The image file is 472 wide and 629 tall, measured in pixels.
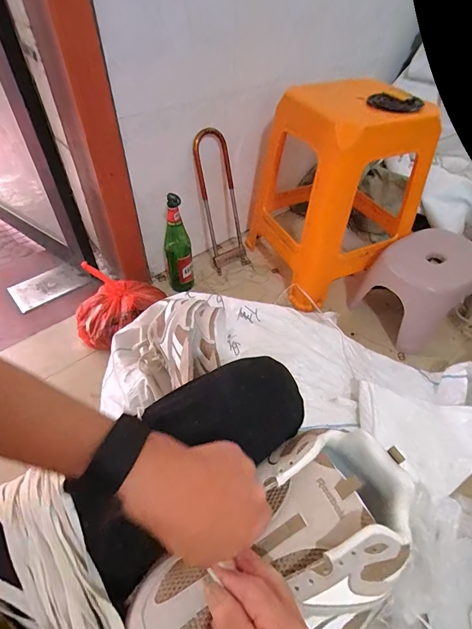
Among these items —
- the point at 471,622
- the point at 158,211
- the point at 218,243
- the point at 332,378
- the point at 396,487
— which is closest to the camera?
the point at 396,487

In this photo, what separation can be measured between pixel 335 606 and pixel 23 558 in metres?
0.247

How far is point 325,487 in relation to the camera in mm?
305

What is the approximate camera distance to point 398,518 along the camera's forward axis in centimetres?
30.9

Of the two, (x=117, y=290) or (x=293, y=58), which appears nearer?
(x=117, y=290)

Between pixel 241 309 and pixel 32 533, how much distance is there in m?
0.583

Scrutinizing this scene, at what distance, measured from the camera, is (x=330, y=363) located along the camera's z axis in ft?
2.535

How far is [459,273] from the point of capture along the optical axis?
844 mm

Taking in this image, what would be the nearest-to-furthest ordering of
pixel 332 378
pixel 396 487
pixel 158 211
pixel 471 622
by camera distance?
pixel 396 487 < pixel 471 622 < pixel 332 378 < pixel 158 211

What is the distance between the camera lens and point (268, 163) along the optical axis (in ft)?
3.251

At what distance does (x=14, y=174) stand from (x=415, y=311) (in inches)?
58.11

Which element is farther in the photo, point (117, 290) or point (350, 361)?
point (117, 290)

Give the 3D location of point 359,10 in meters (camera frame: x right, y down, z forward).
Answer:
(0.419, -1.031, 1.187)

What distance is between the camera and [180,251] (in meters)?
0.912

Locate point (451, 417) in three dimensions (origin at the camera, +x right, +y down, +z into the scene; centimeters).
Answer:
(43.8, 20.9, 71.2)

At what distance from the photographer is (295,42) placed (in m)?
1.144

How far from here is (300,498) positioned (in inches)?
11.77

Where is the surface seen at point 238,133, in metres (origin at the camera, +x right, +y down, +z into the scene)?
(0.010, -0.676, 1.311)

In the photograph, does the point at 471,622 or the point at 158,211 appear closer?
the point at 471,622

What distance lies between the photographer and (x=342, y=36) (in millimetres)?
1230

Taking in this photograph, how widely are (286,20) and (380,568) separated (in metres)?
1.339

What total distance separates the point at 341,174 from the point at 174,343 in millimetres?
514

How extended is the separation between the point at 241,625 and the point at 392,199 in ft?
4.029
